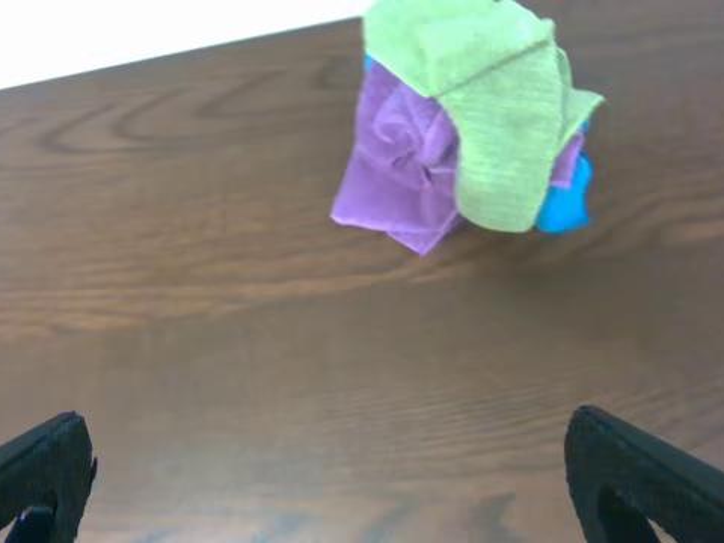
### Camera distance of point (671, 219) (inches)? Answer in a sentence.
The camera is 17.8 inches from point (671, 219).

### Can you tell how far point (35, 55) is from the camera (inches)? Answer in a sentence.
That's 23.2 inches.

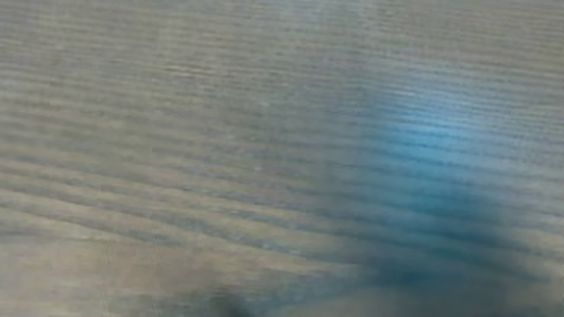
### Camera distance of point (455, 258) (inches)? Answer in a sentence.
The camera is 7.2 inches from point (455, 258).

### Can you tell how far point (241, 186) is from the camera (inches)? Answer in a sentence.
That's 7.9 inches.

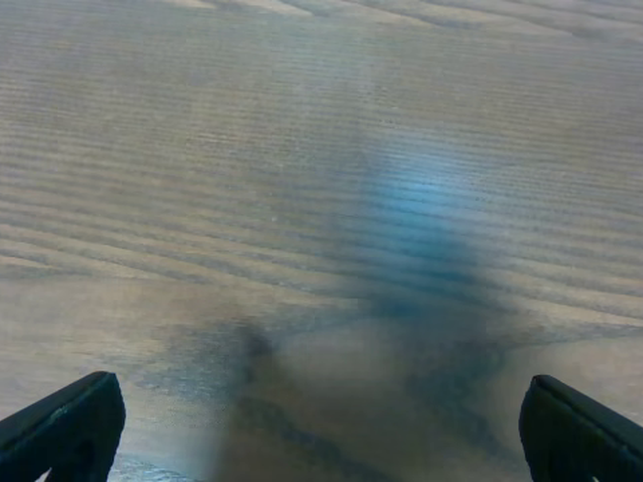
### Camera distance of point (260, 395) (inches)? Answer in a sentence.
The camera is 6.6 inches from point (260, 395).

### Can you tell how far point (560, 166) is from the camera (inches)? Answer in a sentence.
That's 8.6 inches.

